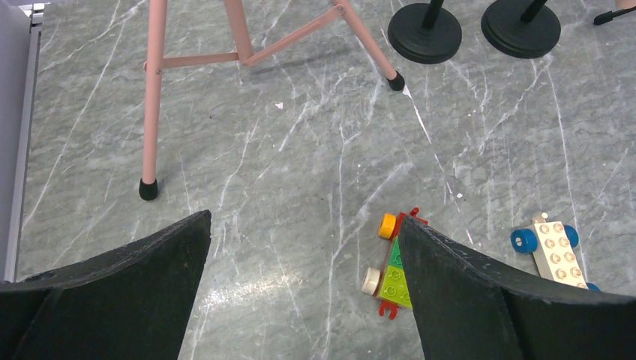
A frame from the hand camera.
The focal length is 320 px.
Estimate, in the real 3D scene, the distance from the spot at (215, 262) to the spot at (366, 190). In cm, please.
19.4 centimeters.

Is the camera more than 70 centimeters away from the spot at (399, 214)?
Nope.

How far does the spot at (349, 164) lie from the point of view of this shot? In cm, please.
41.0 centimeters.

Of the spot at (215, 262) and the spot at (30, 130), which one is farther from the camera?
The spot at (30, 130).

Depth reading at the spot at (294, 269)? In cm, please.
36.0 centimeters.

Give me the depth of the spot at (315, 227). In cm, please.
37.8 centimeters.

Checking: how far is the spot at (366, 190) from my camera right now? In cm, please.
39.7 centimeters.

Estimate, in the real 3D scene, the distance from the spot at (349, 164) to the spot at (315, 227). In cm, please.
9.2 centimeters.

